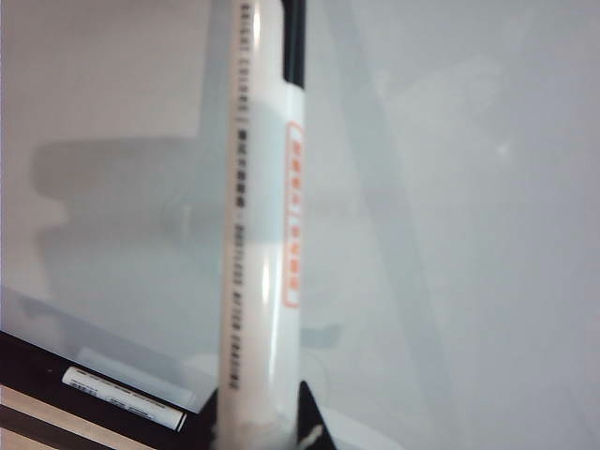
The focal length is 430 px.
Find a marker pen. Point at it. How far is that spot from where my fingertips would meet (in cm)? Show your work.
Where the fingertips would meet: pixel (265, 389), depth: about 9.6 cm
Marker pen: pixel (258, 234), depth: about 7.8 cm
Forward = object depth - fingertip depth = 7.8 - 9.6 = -1.8 cm
Right of the fingertips: about 0.0 cm
Down from the fingertips: about -3.5 cm
Total distance = sqrt(forward^2 + right^2 + down^2) = sqrt((-1.8)^2 + 0.0^2 + (-3.5)^2) = 3.9 cm
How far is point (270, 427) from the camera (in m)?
0.077
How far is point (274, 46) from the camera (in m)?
0.080
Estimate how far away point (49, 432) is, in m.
0.335
